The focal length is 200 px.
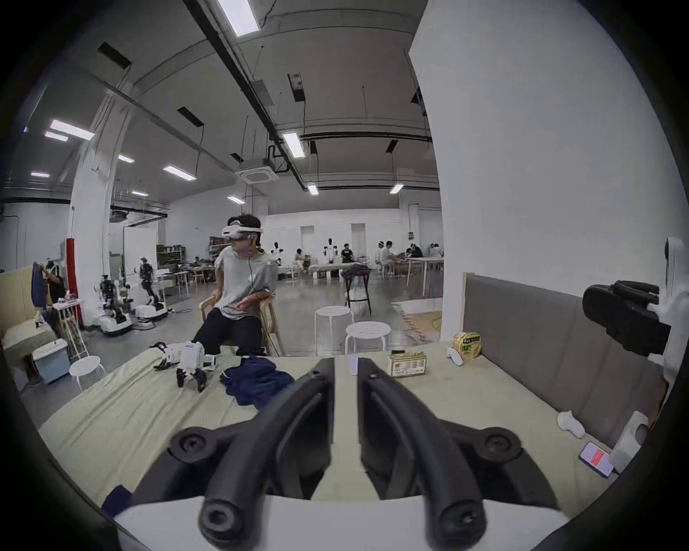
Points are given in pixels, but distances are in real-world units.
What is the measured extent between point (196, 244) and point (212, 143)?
472.9cm

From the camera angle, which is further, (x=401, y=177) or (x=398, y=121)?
(x=401, y=177)

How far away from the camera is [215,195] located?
7.897 m

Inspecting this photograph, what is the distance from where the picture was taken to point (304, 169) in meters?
8.558

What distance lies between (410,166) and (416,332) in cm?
877.3

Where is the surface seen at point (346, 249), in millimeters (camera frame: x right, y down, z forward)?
(80, -1082, 8289)

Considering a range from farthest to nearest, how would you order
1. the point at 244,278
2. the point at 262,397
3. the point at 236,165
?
the point at 236,165 → the point at 244,278 → the point at 262,397

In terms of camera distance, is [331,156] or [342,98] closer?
[342,98]

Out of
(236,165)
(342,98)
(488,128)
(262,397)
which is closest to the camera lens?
(262,397)

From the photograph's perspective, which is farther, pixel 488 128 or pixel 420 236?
pixel 420 236

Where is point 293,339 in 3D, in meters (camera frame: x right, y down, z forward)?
(-0.610, 0.754, 2.299)

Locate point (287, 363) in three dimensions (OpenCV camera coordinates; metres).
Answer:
(-0.273, 0.419, 0.900)

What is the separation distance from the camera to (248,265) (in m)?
1.272

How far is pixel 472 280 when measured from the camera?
903 mm

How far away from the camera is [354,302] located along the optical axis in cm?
331.5

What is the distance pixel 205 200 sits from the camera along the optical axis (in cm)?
784.7

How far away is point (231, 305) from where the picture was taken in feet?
4.102

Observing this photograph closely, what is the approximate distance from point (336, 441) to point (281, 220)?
8699 mm

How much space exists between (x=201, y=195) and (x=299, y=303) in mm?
8356

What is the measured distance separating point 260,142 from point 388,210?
19.182 feet

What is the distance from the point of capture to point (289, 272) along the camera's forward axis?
315.71 inches

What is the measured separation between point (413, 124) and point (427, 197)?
3636 mm

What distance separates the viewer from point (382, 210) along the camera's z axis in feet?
27.210
